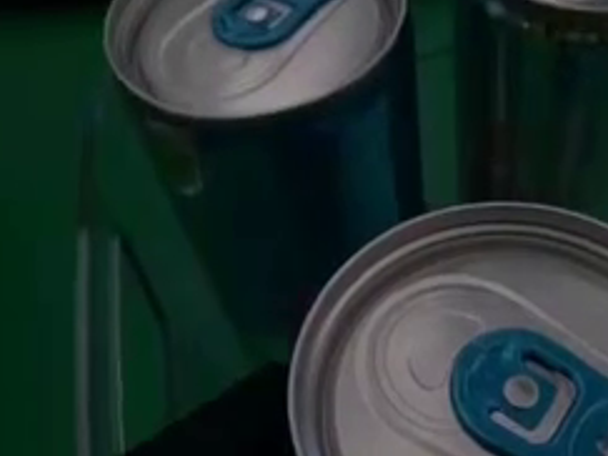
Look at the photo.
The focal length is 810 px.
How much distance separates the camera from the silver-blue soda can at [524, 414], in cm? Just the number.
8.1
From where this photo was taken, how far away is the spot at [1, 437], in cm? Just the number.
26.4
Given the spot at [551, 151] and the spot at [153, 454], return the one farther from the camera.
spot at [551, 151]
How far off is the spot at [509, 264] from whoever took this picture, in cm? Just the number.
9.2
